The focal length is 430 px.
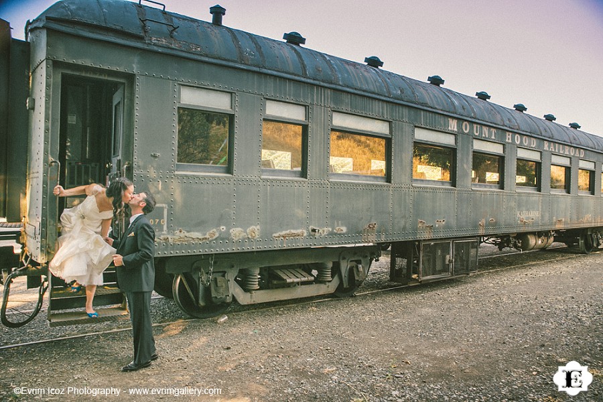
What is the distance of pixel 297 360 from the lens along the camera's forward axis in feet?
14.1

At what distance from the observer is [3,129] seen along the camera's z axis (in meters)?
4.73

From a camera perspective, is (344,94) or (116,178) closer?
(116,178)

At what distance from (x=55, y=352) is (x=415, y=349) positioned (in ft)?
12.3

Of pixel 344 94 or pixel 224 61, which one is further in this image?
pixel 344 94

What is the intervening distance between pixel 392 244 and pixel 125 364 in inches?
193

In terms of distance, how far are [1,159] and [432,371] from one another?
200 inches

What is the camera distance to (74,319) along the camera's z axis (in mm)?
4234

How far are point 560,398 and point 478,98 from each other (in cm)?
724

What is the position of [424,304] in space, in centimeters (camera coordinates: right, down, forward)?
(191, 161, 665)

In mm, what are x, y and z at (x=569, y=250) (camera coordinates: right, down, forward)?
(8756, 1611, 13992)

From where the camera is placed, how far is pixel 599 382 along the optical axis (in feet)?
12.7

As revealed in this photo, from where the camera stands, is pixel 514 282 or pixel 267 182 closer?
pixel 267 182

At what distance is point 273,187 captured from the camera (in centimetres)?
560

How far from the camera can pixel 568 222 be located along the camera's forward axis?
37.2ft

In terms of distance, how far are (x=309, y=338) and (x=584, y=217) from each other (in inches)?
422

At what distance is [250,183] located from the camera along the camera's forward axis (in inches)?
213

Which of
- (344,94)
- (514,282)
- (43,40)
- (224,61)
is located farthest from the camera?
(514,282)

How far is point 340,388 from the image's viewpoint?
144 inches

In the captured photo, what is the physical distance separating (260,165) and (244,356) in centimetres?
234

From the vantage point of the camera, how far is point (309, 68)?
6.04m

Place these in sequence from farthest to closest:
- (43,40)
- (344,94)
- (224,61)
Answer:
(344,94), (224,61), (43,40)

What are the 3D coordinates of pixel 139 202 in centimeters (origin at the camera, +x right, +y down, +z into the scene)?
(-149, 2, 393)
